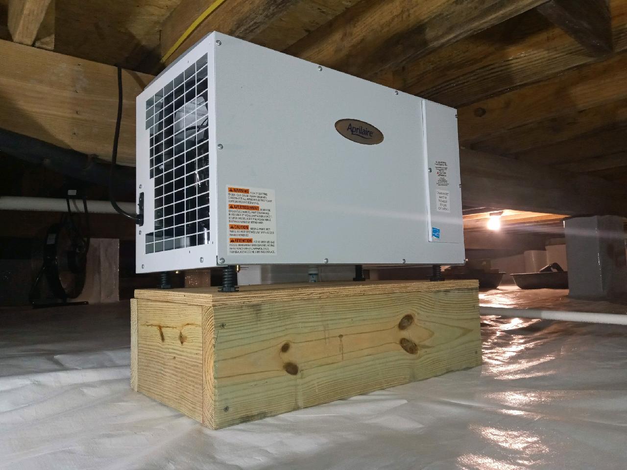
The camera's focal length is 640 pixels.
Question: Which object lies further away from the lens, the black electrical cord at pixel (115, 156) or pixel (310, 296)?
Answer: the black electrical cord at pixel (115, 156)

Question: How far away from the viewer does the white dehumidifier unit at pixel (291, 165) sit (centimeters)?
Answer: about 97.8 cm

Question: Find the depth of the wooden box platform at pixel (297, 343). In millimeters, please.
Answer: about 953 mm

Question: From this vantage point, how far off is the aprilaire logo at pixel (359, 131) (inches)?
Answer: about 42.4 in

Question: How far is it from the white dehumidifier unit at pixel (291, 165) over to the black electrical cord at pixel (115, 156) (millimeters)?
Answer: about 458 mm

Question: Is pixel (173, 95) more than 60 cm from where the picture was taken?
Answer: yes

